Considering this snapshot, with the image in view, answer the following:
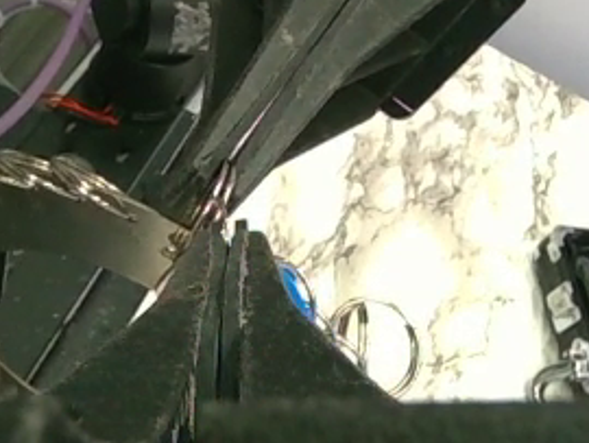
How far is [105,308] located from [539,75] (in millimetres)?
453

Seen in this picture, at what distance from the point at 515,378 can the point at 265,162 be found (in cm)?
45.3

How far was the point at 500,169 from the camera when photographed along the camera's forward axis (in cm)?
67.7

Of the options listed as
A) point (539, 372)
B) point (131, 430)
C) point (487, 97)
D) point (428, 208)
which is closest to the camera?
point (131, 430)

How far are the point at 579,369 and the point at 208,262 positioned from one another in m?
0.481

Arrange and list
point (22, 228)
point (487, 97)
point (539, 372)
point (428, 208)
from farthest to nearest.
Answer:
1. point (487, 97)
2. point (428, 208)
3. point (539, 372)
4. point (22, 228)

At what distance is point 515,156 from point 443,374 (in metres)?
0.216

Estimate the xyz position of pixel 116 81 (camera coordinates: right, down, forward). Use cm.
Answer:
(-11.5, -9.1, 54.7)

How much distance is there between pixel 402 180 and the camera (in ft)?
2.083

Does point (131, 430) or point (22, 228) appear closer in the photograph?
point (131, 430)

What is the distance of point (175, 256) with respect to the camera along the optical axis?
0.168m

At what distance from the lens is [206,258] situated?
0.131 metres

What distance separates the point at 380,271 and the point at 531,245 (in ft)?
0.437

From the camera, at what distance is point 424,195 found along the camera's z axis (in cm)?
63.5

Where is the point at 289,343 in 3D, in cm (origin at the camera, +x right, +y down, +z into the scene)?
(-0.1, 1.3, 9.7)

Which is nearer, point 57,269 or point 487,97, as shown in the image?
point 57,269

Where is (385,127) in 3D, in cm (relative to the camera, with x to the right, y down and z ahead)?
(6.9, -7.3, 65.7)

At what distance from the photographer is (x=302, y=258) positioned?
1.861ft

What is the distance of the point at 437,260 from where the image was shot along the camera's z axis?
0.606m

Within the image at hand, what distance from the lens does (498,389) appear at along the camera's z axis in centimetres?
56.8

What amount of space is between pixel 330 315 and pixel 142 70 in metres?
0.194

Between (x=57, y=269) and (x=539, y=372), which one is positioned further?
(x=539, y=372)

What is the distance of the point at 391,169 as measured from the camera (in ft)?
2.089
